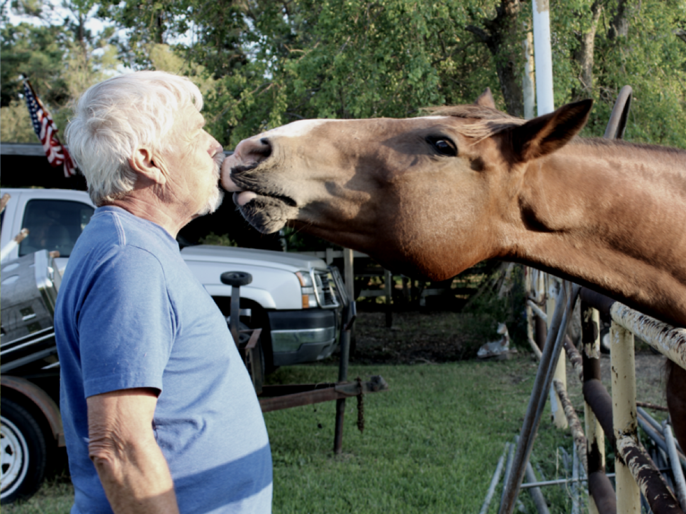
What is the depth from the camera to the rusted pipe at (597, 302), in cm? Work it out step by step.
Edge pixels: (579, 294), (611, 308)
Actual size across the line of sight ~ 13.9 cm
Size in pixels = sqrt((611 - 579)**2 + (308 - 294)**2) = 35 px
Focal length ~ 550 px
Depth = focal length * actual size / size in pixels = 550 * 13.9 / 35 = 218.4 cm
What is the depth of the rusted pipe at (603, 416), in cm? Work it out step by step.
Edge pixels: (583, 383), (615, 440)
Actual size across the line of sight ~ 27.8 cm
Size in pixels = sqrt((615 - 583)**2 + (440 - 383)**2) = 65 px
Depth = focal length * actual size / size in pixels = 550 * 27.8 / 65 = 235.2 cm
